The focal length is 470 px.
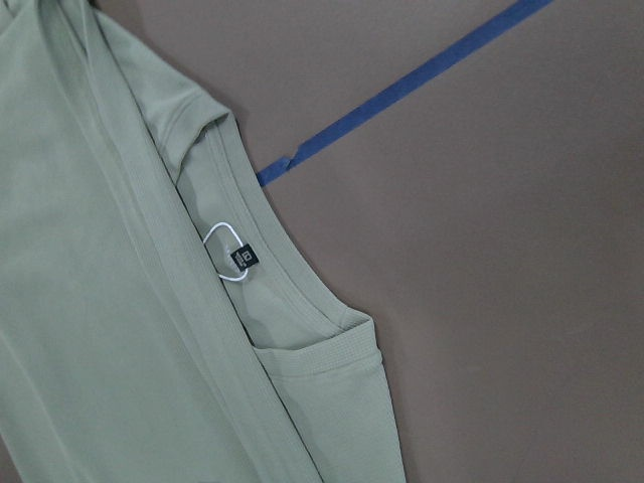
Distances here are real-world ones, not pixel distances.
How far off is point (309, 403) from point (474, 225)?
155mm

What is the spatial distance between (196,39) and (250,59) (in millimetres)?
45

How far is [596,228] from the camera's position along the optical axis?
0.774ft

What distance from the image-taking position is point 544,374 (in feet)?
0.820

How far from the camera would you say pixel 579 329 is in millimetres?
242

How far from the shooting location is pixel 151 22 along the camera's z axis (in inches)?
12.78

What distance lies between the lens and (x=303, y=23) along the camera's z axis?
0.924ft

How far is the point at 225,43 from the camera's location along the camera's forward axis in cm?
30.3

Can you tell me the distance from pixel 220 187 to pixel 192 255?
0.175 ft

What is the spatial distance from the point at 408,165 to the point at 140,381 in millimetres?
258

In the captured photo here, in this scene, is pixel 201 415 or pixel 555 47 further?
pixel 201 415

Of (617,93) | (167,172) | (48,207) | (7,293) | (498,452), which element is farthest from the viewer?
(7,293)

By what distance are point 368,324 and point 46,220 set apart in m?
0.277

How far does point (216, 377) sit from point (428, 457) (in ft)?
0.494

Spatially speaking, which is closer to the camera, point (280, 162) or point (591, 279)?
point (591, 279)

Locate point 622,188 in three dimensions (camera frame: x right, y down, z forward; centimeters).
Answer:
(14.9, -2.6, 23.1)

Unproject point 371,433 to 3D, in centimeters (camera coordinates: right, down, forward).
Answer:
(3.0, 12.0, 29.0)

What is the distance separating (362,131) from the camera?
0.274 m

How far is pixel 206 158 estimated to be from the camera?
313mm

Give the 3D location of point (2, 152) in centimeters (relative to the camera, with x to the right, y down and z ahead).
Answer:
(-27.1, -7.4, 39.1)

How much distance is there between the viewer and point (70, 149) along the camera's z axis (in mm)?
362

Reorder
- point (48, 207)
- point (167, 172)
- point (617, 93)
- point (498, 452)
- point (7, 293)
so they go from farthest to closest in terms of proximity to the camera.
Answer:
point (7, 293)
point (48, 207)
point (167, 172)
point (498, 452)
point (617, 93)

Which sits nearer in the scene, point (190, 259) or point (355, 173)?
point (355, 173)
